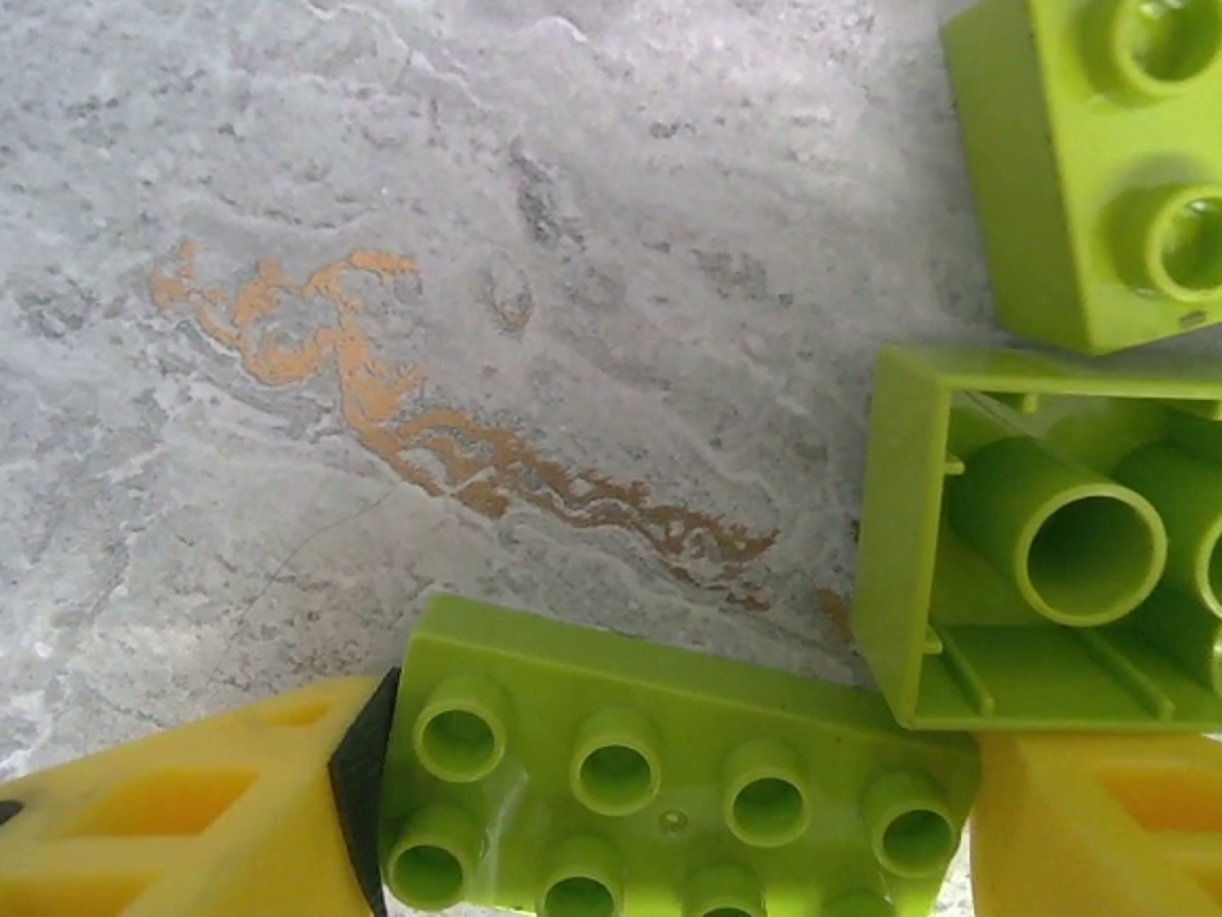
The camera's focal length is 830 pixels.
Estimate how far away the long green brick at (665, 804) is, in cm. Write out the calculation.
True size ≈ 5.7 cm
Edge pixels: (390, 742), (944, 867)
Size in pixels = √((944 - 390)² + (867 - 742)²) = 568 px
Depth = focal length · true size / size in pixels = 830 · 5.7 / 568 = 8.3 cm
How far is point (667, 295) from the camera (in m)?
0.09
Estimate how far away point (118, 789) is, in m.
0.07
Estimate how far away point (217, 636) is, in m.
0.09
